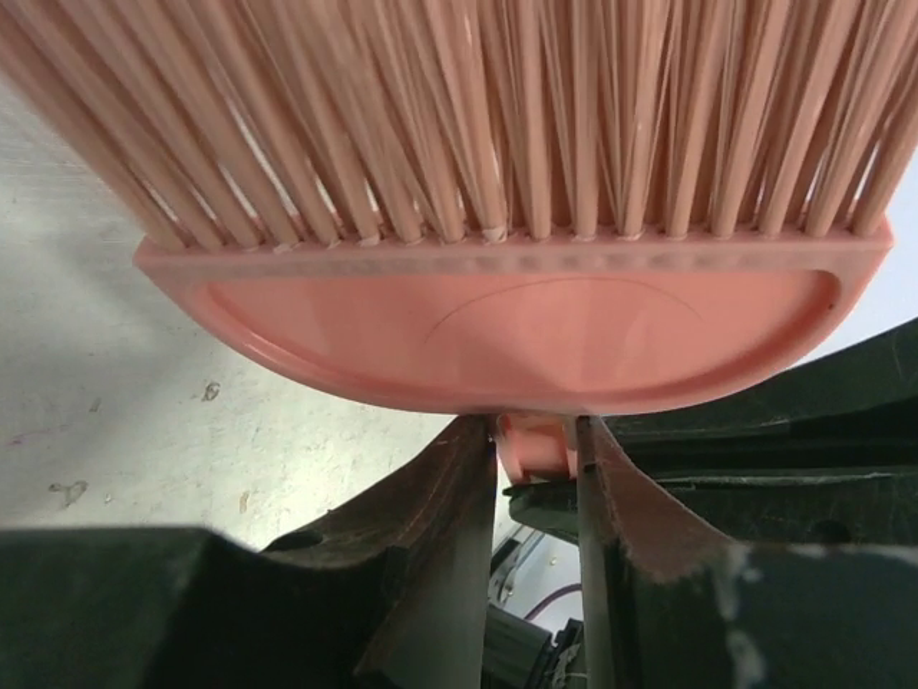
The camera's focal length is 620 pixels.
- What is the distance between the camera and the pink hand brush? Give it in meters. Use a full sentence.
- The pink hand brush has a depth from the camera of 0.083 metres.
